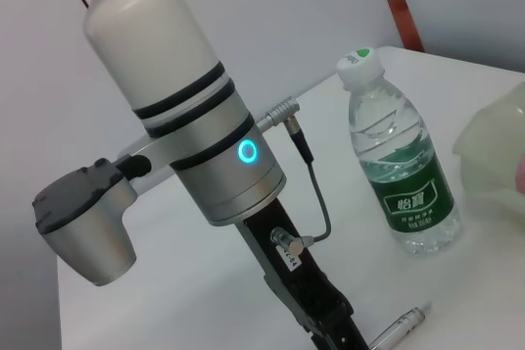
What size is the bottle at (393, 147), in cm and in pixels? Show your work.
True size ≈ 18.2 cm
Endpoints: (350, 53), (441, 249)
Size in the image = √((441 - 350)² + (249 - 53)²) = 216 px
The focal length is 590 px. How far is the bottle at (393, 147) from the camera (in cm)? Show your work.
Depth = focal length × true size / size in the image = 590 × 18.2 / 216 = 49.7 cm
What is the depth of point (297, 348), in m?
0.483
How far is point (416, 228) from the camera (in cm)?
49.0
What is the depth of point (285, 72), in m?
0.934
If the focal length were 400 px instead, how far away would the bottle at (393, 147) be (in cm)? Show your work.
Depth = focal length × true size / size in the image = 400 × 18.2 / 216 = 33.7 cm
